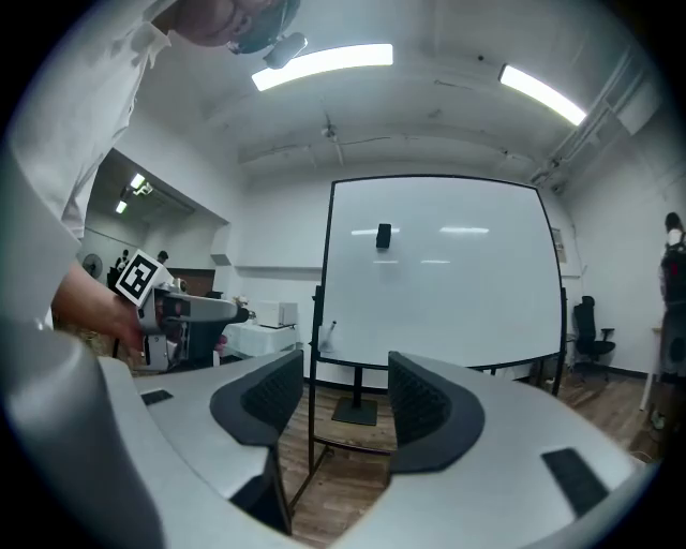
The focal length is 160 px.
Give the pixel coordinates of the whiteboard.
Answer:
(440, 269)

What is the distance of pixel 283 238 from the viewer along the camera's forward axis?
2200 millimetres

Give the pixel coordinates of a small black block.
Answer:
(383, 237)

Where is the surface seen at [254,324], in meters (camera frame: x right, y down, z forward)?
(-0.973, 0.588, 1.588)

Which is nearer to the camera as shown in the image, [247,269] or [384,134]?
[384,134]

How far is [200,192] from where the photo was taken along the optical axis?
5.486 ft

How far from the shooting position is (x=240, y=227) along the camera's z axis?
7.931ft

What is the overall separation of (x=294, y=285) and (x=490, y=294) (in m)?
2.017

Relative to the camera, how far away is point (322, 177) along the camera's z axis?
229.5 centimetres

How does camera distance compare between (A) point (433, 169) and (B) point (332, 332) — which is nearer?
(B) point (332, 332)

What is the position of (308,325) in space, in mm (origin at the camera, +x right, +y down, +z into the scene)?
(-457, 693, 1955)

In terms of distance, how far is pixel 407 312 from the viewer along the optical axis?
2.032 ft

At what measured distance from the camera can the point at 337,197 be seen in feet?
2.641

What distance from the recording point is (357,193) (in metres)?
0.785

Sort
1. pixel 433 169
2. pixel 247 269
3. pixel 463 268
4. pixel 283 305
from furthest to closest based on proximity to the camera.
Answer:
pixel 247 269 > pixel 433 169 > pixel 283 305 > pixel 463 268

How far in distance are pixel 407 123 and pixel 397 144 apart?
0.334m

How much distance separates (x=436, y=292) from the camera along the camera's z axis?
610 mm

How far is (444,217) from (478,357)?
2.056ft

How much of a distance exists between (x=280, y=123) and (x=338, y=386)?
357.5 centimetres

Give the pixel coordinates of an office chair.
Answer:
(588, 323)
